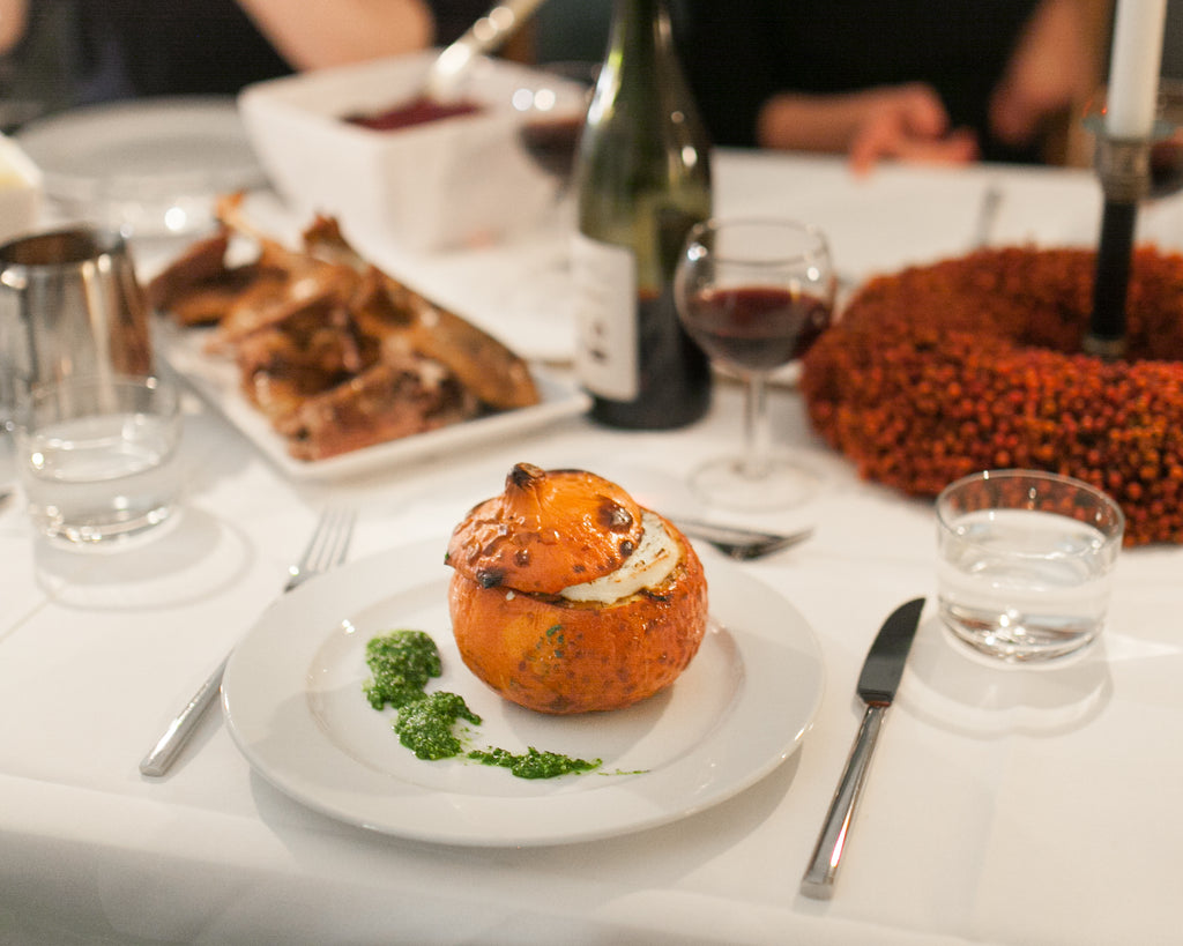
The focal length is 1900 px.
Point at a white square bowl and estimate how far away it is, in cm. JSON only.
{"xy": [403, 159], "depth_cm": 132.0}
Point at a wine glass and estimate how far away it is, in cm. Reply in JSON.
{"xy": [754, 337], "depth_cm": 98.8}
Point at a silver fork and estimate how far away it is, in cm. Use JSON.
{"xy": [298, 574], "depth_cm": 93.3}
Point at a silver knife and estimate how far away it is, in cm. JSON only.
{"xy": [865, 743], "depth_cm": 79.6}
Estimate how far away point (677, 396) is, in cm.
109.5
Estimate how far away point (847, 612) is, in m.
0.904
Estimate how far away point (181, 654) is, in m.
0.885
